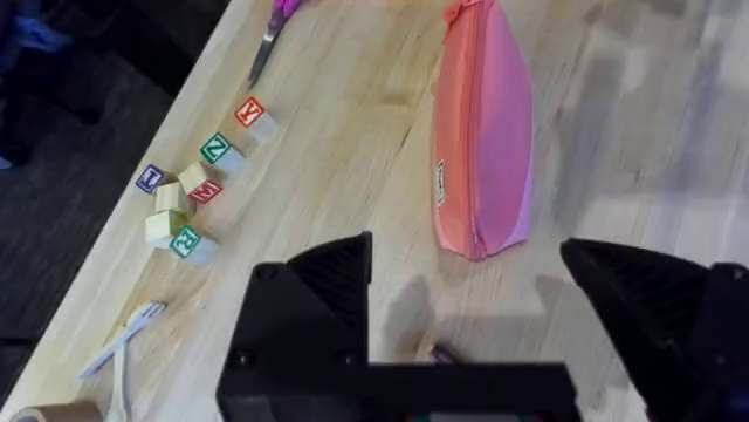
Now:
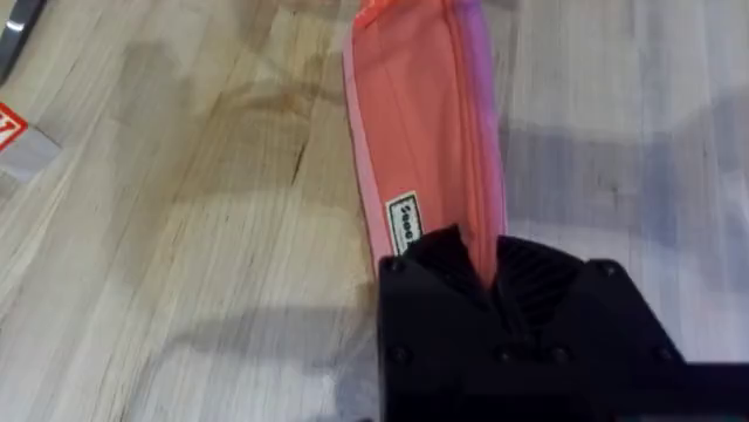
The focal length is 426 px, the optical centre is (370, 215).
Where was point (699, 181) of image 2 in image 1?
[721, 171]
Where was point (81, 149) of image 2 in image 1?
[287, 124]
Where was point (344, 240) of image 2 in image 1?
[424, 190]
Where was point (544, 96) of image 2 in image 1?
[596, 98]
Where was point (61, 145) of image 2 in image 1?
[278, 122]
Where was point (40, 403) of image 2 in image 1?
[258, 254]
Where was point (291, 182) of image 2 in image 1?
[398, 150]
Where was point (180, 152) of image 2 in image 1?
[338, 129]
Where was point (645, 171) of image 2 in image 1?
[670, 160]
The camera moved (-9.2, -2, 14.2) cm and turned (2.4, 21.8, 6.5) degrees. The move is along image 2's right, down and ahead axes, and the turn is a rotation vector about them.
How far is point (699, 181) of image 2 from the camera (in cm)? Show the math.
Match in image 1: (721, 171)
Lens distortion: small
Without the rotation = (721, 171) rotated by (-2.4, -21.8, -6.5) degrees = (501, 172)
Shift in x = 501 - 699 = -198 px
Pixels from centre = 501 - 370 = 131 px
Depth = (focal length * move right - pixels from centre * move ahead) / shift = (426 * (-9.2) - 131 * 14.2) / (-198) = (-3919.2 - 1860.2) / (-198) = -5779.4 / (-198) = 29.2 cm
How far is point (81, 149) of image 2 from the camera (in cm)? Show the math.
Match in image 1: (287, 124)
Lens distortion: small
Without the rotation = (287, 124) rotated by (-2.4, -21.8, -6.5) degrees = (86, 151)
Shift in x = 86 - 81 = 5 px, too small to triangulate
Depth by eye ≈ 27.8 cm
